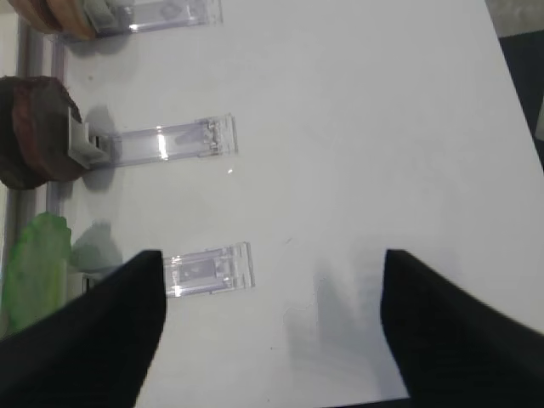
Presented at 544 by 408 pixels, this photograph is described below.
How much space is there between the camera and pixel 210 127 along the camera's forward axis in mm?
400

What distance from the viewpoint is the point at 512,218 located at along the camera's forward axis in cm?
36.0

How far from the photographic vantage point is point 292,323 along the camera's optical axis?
34.4 centimetres

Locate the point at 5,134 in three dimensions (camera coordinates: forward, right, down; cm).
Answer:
(31.8, -20.5, -4.3)

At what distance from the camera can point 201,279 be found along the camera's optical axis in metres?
0.36

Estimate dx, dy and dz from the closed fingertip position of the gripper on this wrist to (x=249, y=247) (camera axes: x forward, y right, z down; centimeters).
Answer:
(24.2, -2.2, 2.5)

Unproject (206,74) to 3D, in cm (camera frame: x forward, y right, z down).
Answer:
(41.6, -6.8, -11.7)

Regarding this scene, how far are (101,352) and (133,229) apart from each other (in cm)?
30.7

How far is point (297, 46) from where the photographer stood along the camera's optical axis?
16.53 inches

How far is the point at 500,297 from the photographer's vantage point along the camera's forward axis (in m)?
0.34

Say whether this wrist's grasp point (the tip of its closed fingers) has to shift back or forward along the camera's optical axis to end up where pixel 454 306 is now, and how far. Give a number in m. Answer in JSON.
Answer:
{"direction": "back", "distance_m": 0.037}

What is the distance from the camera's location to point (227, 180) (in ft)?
1.26

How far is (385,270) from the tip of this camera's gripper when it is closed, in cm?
3.2

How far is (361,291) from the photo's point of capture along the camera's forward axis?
0.35 m

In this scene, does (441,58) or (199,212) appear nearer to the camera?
(199,212)

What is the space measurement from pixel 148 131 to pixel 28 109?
0.11 metres

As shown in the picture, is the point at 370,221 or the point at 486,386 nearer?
the point at 486,386

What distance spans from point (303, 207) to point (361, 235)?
0.06 metres

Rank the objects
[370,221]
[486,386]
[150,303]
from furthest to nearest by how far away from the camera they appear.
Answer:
[370,221]
[150,303]
[486,386]

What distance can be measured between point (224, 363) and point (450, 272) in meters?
0.20

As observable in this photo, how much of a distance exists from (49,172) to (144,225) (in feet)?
0.29

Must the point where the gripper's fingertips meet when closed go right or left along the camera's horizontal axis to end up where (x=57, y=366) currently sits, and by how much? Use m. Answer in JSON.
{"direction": "left", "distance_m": 0.033}

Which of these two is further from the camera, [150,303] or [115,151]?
[115,151]

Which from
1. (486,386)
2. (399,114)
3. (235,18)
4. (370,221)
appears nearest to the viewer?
(486,386)

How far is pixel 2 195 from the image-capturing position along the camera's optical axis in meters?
0.39

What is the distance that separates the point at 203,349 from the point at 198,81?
0.25 meters

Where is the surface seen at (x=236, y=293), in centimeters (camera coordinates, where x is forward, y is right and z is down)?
(35.3, -3.2, 8.7)
